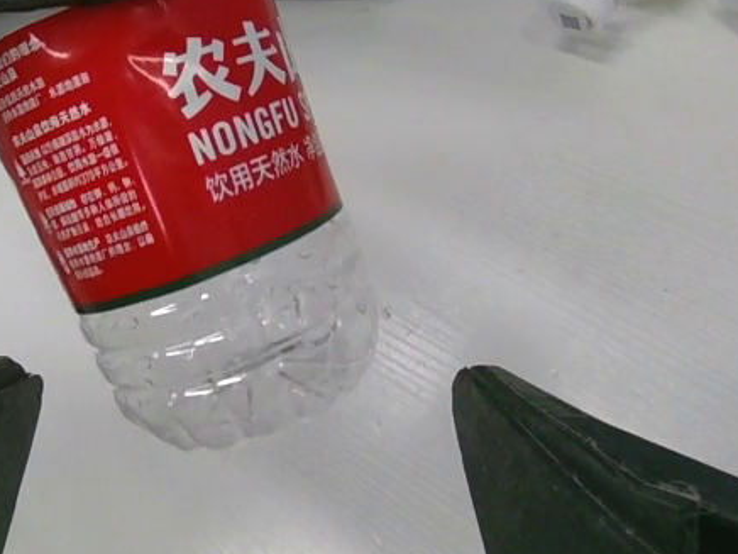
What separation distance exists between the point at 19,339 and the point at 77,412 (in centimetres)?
8.4

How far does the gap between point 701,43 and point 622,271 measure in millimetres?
135

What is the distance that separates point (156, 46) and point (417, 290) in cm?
30.2

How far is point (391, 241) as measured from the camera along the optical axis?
0.429m

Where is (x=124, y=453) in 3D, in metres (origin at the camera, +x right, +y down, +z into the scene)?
(-0.151, 0.109, 0.433)

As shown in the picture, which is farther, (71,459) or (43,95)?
(71,459)

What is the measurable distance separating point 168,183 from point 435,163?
327mm

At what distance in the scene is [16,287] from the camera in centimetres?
51.6

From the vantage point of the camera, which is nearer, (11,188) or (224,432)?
(224,432)

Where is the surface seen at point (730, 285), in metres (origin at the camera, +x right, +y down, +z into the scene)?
(0.165, 0.004, 0.365)

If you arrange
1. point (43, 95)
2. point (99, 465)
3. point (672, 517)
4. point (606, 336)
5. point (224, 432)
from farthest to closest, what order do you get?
point (99, 465)
point (606, 336)
point (224, 432)
point (43, 95)
point (672, 517)

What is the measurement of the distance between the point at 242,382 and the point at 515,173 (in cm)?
31.0

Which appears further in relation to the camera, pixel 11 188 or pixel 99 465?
pixel 11 188

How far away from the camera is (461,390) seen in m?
0.150

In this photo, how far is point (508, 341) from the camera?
0.386m

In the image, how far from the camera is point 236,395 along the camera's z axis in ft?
0.459

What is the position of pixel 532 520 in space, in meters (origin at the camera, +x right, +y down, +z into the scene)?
(0.024, 0.036, 0.113)

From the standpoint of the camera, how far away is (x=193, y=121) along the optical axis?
125 millimetres

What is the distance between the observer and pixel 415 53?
475mm

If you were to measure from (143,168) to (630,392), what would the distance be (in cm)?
29.4

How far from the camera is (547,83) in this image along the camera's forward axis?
1.432 ft

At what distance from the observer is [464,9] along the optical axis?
475 mm

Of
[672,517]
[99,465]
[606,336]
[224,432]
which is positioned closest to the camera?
[672,517]
